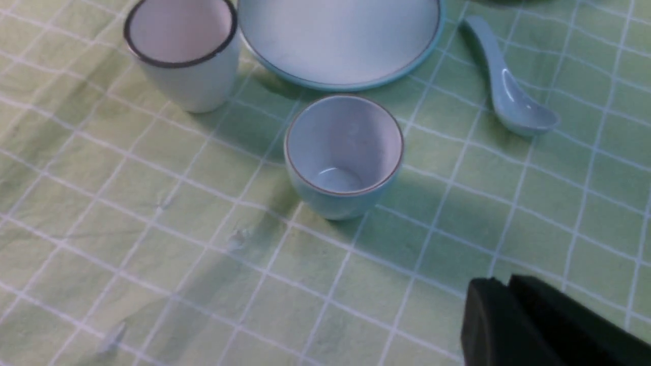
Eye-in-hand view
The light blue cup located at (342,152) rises 75 millimetres from the table.
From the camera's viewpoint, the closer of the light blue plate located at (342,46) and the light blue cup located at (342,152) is the light blue cup.
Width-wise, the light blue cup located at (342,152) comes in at 78 millimetres.
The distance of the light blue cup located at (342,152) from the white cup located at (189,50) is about 146 millimetres.
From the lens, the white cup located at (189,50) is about 363 millimetres away.
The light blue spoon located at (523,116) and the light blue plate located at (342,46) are 163 millimetres apart.
